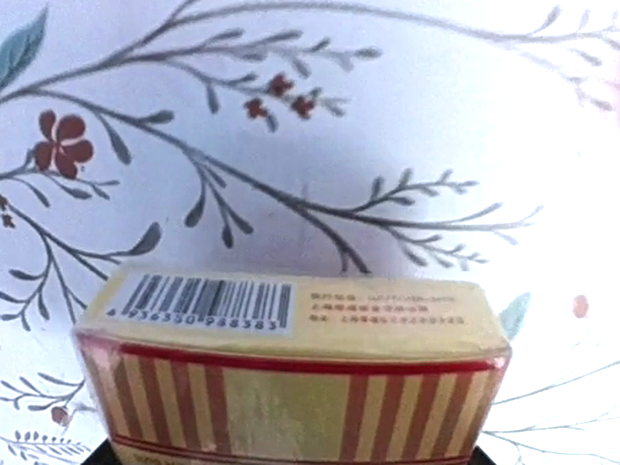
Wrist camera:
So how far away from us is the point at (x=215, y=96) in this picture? 8.2 centimeters.
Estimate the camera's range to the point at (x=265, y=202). 9.2 centimeters.
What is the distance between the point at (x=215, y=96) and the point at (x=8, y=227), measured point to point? 6.4 centimeters.
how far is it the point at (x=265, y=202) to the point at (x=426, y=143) 3.4 centimeters.
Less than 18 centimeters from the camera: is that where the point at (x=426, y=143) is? Yes.
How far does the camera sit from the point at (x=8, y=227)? 9.8 centimeters.
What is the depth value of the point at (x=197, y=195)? 9.2 centimeters.
